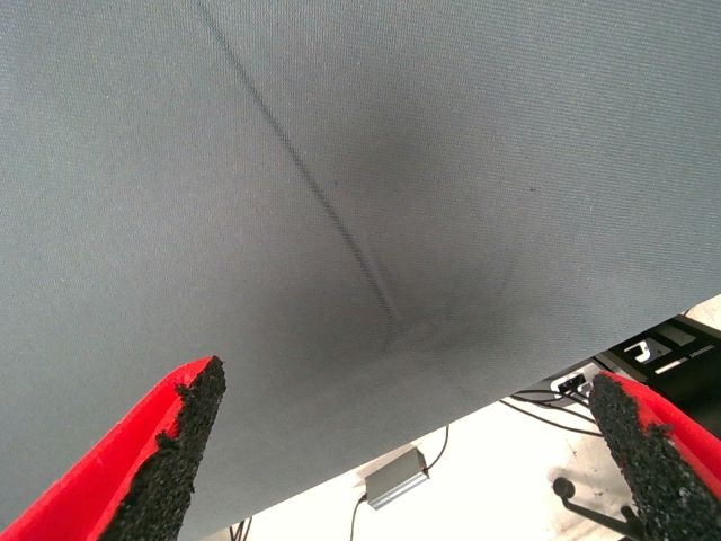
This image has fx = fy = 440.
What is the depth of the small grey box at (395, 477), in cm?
143.3
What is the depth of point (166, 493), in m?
0.071
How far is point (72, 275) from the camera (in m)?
0.162
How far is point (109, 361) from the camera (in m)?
0.178
